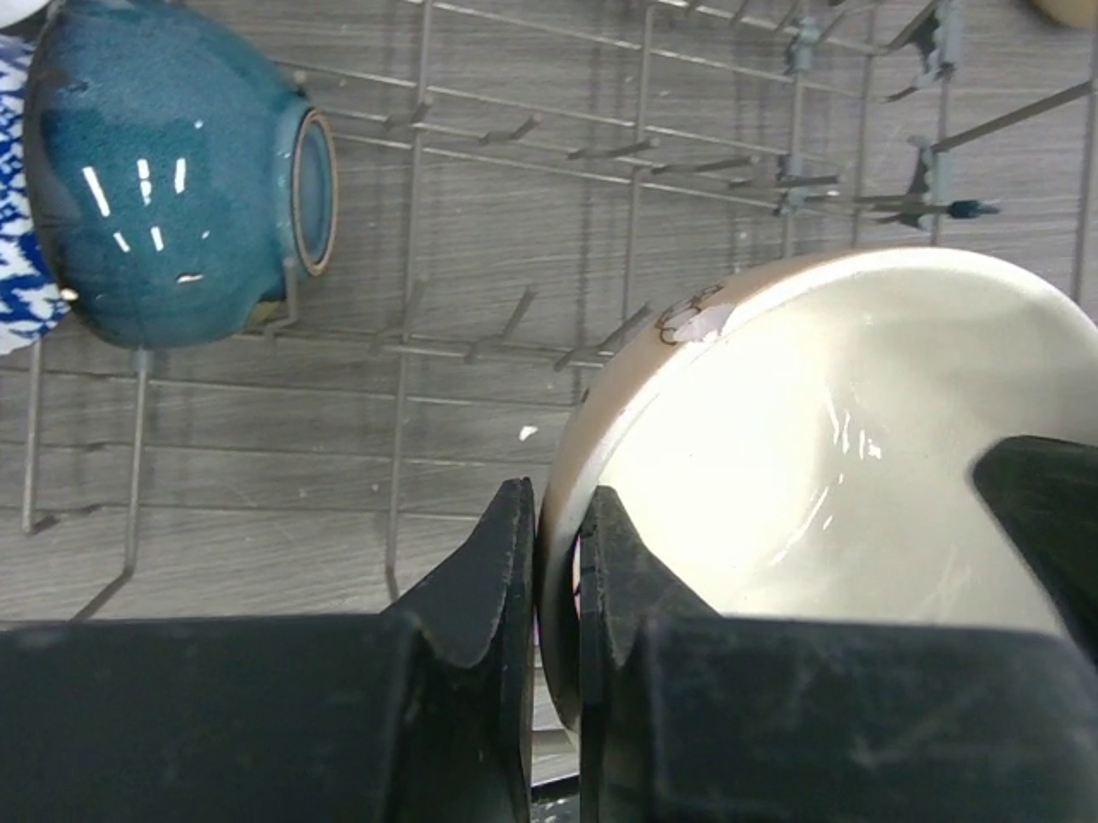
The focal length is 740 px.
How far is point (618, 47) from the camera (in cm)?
40.4
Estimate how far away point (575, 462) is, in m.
0.118
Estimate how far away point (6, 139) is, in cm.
22.5
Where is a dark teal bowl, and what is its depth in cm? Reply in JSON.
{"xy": [179, 146], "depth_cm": 22.5}
